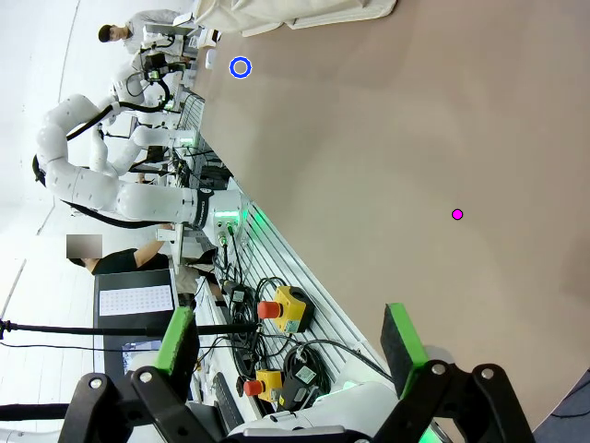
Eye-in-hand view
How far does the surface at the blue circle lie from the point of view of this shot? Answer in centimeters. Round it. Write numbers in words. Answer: Seventy-seven centimetres
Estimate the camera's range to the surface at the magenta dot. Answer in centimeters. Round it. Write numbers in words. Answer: Twenty-four centimetres
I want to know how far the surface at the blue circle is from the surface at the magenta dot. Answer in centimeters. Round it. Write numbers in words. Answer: Seventy-one centimetres
